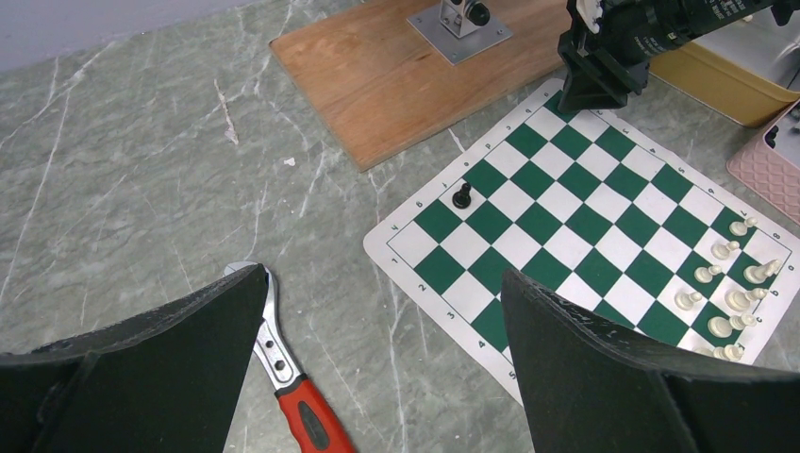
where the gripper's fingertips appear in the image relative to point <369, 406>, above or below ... above
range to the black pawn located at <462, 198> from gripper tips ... 286 mm
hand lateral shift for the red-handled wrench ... 58 mm left
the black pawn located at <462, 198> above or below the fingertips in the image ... above
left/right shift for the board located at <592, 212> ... 208 mm right
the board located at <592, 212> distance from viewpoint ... 427 mm
